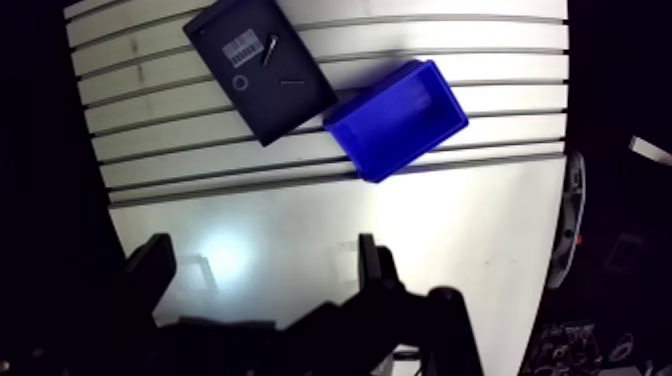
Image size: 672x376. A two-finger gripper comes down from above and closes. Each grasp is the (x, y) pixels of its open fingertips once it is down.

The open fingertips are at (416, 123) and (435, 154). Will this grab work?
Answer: Yes

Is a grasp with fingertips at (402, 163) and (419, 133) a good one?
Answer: No

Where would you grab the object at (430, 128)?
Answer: [[394, 135], [435, 156]]

